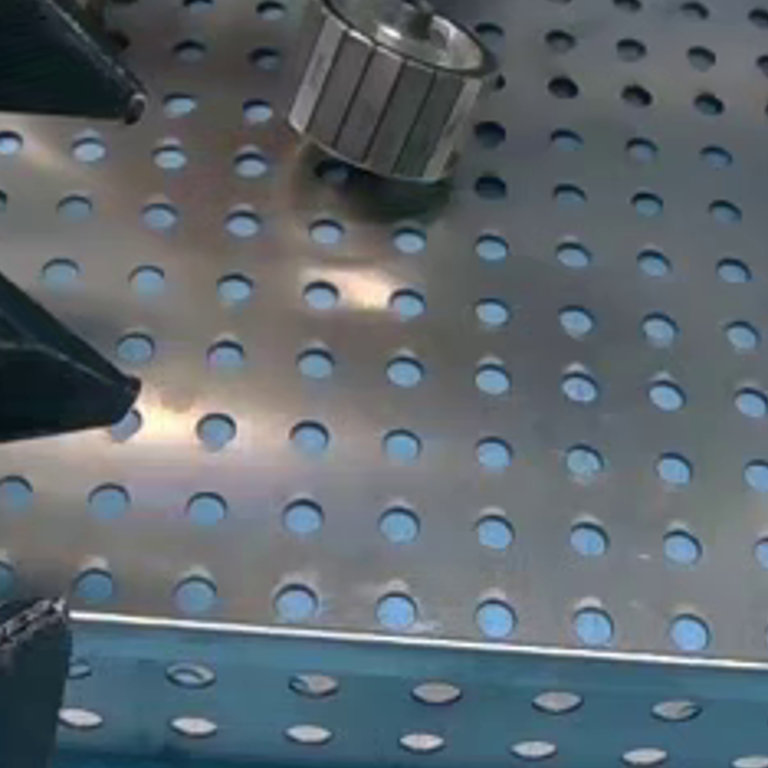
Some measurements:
<question>Going by the photo, to move the metal roller to where the large perforated steel tray at 595,461 is, would you go right or left?</question>
<answer>right</answer>
<question>Is the width of the metal roller shorter than 16 mm?</question>
<answer>nope</answer>
